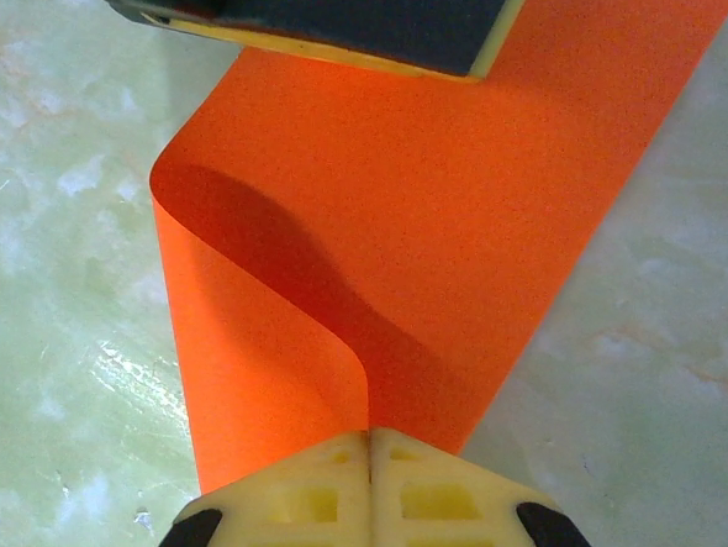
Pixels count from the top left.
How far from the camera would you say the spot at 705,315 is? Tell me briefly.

The depth is 106 mm.

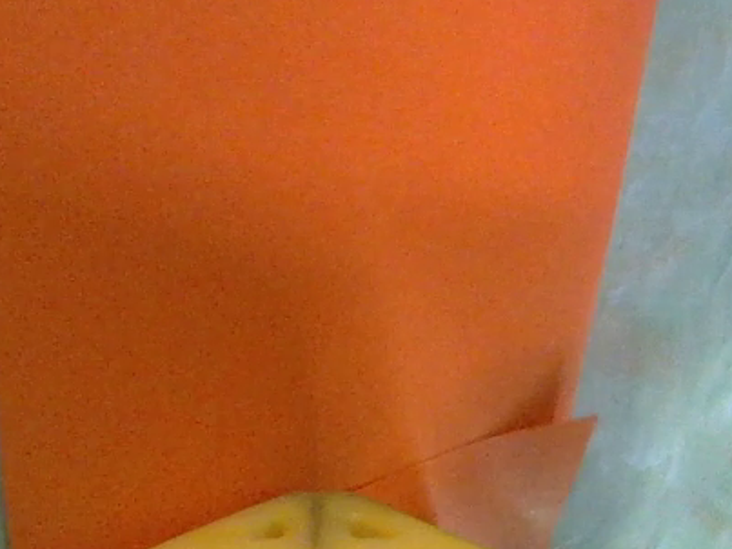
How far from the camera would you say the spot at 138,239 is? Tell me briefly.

The depth is 67 mm.

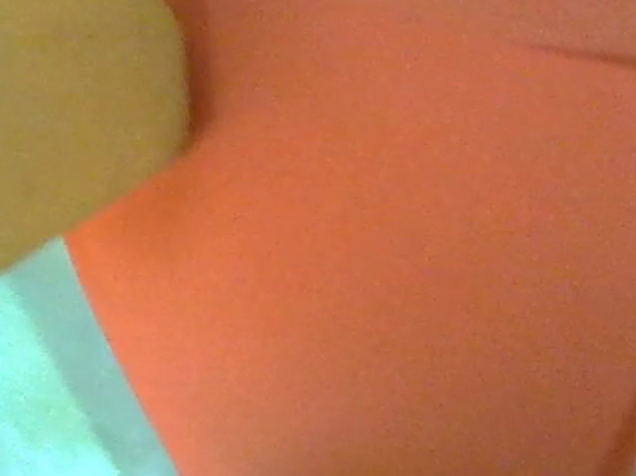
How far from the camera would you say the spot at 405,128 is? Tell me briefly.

The depth is 68 mm.

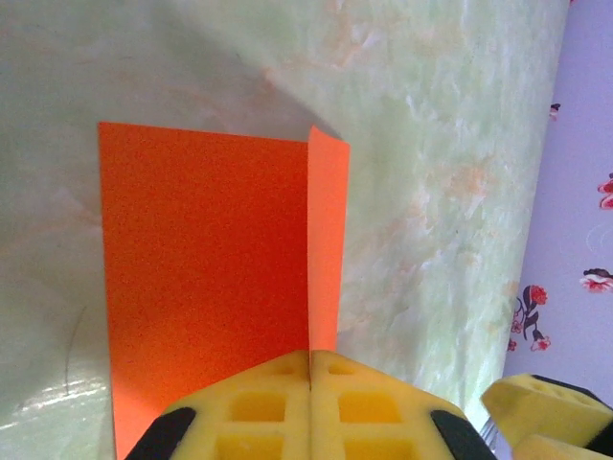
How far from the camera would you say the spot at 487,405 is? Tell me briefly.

The depth is 200 mm.

